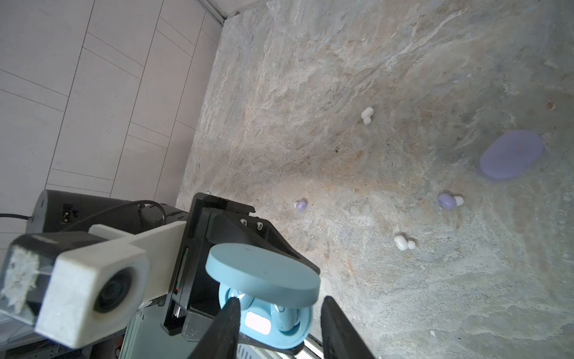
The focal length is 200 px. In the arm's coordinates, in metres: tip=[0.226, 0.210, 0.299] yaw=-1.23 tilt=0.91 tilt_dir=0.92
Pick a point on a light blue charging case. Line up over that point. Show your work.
Light blue charging case: pixel (250, 269)
Where the gripper would land: (297, 299)
Offset right in the image ≈ -0.004 m
Offset up in the image ≈ 0.017 m
Image right, in the arm's axes = (cos(yaw), sin(yaw)) = (cos(-1.23), sin(-1.23)) = (0.334, -0.942)
Image up, in the arm's axes = (-sin(yaw), cos(yaw)) = (0.942, 0.334)
Move = offset right × image right + offset up × image up = -0.004 × (0.334, -0.942) + 0.017 × (0.942, 0.334) = (0.015, 0.009) m
Goal = tip + move = (0.226, 0.210) + (0.015, 0.009) = (0.241, 0.219) m
Distance to move = √(0.015² + 0.009²) = 0.017 m
Lined up to begin with (within 0.02 m)? 0.017 < 0.02, so yes
